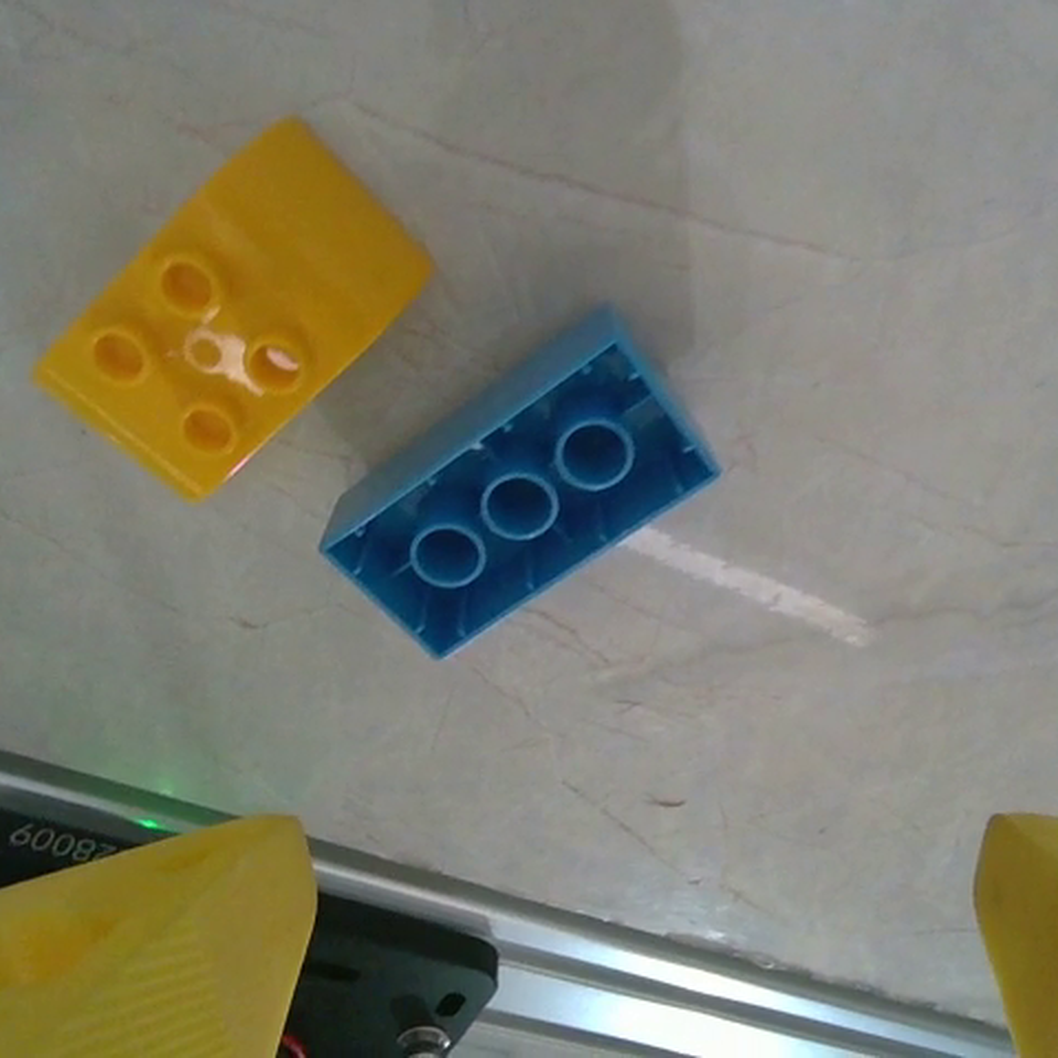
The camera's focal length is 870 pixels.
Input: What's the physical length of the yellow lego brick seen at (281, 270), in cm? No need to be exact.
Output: around 6 centimetres
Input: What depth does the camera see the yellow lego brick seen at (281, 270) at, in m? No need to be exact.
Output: It's about 0.13 metres away.
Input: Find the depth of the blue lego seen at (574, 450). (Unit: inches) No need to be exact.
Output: Estimated at 6 inches.
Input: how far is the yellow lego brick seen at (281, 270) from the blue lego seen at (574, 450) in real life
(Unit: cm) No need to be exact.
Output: I'd say 5 centimetres.
